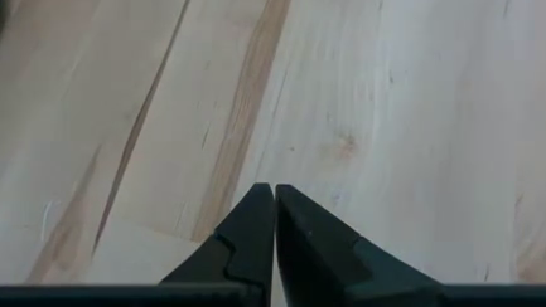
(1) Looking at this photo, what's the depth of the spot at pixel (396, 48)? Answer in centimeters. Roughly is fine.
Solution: Approximately 16 cm
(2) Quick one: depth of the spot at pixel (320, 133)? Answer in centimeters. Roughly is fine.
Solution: Approximately 15 cm
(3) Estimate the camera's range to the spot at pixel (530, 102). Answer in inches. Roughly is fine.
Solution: Approximately 6 in
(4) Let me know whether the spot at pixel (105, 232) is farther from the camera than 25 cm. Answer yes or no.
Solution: No
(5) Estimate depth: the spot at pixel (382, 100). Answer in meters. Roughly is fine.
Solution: Approximately 0.15 m
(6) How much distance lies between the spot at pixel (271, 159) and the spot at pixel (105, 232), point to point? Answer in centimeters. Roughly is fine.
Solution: Approximately 7 cm
